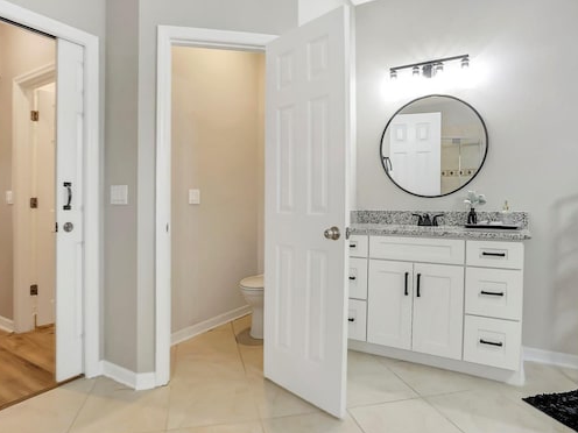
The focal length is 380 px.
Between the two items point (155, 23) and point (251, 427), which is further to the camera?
point (155, 23)

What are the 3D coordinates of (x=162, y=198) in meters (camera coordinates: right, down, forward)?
(-0.72, -0.10, 2.17)

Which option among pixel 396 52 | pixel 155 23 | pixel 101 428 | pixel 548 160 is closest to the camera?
pixel 101 428

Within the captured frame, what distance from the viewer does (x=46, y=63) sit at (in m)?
2.73

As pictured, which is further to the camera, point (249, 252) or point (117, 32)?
point (249, 252)

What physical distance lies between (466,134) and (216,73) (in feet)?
6.72

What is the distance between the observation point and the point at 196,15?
2.18m

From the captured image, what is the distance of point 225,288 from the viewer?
3.34 m

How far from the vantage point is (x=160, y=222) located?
2.16 metres

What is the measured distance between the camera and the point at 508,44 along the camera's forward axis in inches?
104

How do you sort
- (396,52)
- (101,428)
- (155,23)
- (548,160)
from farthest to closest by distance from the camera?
(396,52), (548,160), (155,23), (101,428)

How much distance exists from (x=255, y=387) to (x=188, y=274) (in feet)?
3.73

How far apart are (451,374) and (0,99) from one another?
154 inches

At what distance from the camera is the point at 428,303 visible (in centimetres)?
243

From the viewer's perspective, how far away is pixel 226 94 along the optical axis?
330cm

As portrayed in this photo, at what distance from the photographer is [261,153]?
11.9ft

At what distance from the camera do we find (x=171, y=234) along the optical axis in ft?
9.45

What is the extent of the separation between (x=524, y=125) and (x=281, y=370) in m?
2.27

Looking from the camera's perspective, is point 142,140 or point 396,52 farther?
point 396,52

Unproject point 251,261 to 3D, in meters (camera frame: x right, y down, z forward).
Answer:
(-0.36, 0.42, 3.60)

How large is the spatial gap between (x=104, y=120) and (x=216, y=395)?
5.60 feet

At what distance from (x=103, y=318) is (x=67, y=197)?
0.75 metres

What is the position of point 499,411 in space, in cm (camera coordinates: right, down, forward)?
(106, 99, 197)
